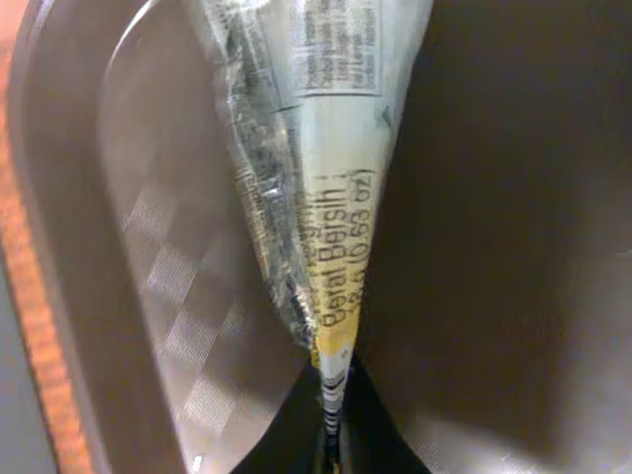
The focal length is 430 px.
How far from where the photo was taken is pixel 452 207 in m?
0.091

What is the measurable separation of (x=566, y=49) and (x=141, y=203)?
108 mm

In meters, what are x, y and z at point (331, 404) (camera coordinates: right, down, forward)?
(0.003, 0.029, 0.074)

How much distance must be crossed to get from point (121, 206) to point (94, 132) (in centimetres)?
2.3

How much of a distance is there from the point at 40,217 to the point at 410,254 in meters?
0.111

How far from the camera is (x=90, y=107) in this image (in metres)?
0.122

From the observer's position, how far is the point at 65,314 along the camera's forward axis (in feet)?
0.429

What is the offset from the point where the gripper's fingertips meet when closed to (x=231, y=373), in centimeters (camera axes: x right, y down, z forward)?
(-2.5, 0.1, 1.8)

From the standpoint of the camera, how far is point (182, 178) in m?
0.114

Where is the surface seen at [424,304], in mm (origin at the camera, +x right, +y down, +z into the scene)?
(24, 15, 95)

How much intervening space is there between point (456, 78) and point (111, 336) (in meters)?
0.115

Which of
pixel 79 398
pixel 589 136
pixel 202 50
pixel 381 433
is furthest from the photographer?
pixel 79 398

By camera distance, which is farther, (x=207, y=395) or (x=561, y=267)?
(x=207, y=395)

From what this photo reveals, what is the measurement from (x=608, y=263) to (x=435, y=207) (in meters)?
0.036

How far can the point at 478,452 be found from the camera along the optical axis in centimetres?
9.3

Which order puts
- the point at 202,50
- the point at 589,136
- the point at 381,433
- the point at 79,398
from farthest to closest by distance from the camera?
the point at 79,398
the point at 202,50
the point at 589,136
the point at 381,433

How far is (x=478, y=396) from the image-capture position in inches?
3.63

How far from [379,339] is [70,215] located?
9.6 cm

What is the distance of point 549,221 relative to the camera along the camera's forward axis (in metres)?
0.085

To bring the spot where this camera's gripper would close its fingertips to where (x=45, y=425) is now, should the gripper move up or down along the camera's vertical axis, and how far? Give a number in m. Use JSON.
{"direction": "down", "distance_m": 0.024}

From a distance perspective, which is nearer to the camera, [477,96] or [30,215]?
[477,96]

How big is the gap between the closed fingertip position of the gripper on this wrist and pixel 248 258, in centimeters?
3.7

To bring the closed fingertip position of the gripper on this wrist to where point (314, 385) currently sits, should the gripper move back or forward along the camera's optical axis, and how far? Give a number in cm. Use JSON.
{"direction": "back", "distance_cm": 1.8}

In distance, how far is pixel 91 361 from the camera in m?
0.129

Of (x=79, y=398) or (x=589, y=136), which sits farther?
(x=79, y=398)

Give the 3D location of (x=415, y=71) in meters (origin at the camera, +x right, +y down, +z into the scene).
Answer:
(0.022, -0.036, 0.092)

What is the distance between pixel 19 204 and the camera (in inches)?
5.27
